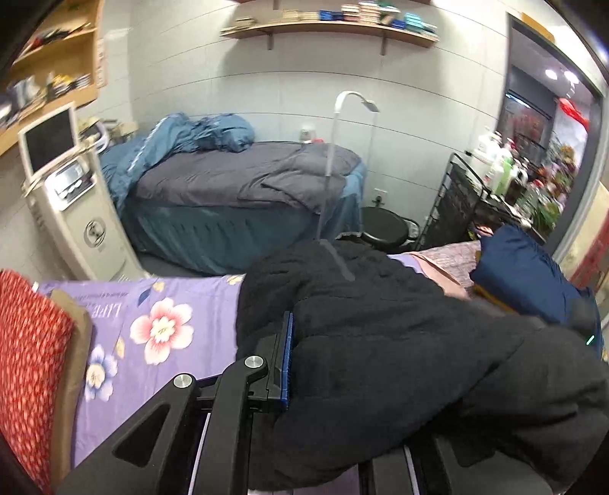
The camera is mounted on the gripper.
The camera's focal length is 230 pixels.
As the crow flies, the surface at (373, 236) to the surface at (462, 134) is 91.7cm.
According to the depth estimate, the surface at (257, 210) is 103.1cm from the camera.
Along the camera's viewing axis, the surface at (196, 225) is 114.1cm out.
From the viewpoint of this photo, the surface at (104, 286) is 49.1cm away.
